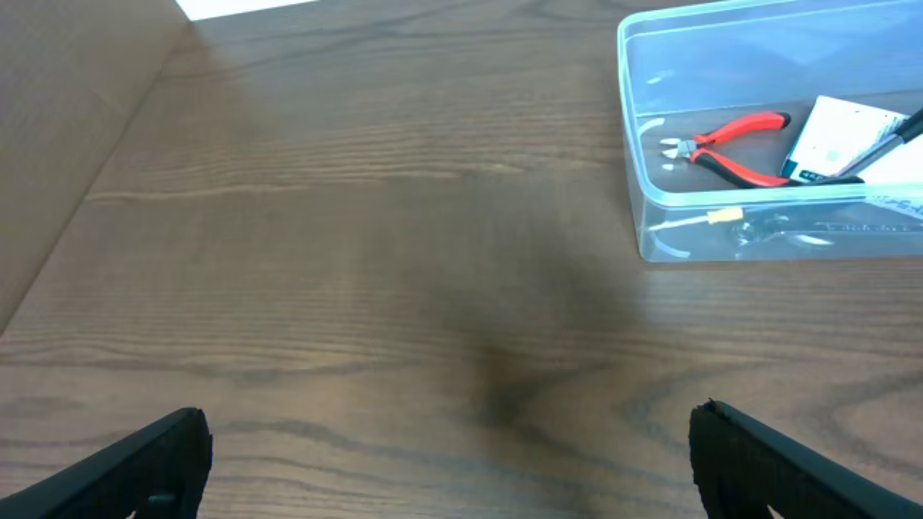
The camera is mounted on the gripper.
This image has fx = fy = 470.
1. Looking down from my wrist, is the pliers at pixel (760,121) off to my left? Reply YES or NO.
NO
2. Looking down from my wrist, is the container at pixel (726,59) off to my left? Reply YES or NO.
NO
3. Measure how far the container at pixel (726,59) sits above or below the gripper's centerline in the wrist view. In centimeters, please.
up by 5.2 cm
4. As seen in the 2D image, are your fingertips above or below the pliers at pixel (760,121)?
below
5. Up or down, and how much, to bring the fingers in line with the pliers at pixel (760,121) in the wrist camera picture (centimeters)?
up by 0.4 cm
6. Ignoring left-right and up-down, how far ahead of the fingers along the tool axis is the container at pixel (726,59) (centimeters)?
roughly 35.4 cm
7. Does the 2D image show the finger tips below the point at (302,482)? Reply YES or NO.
NO
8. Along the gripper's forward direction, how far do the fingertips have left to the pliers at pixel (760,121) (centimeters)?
roughly 33.7 cm
